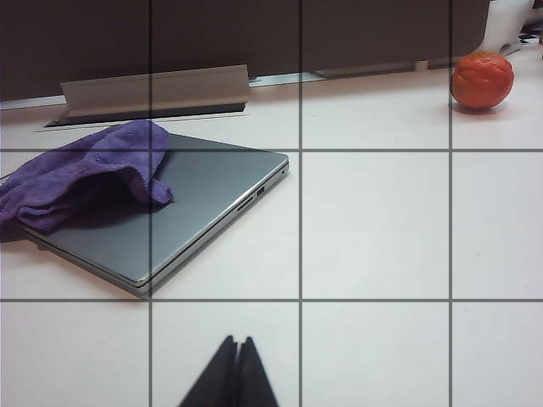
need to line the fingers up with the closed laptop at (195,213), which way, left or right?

left

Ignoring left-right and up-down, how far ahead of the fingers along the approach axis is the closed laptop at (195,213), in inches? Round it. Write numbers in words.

ten inches

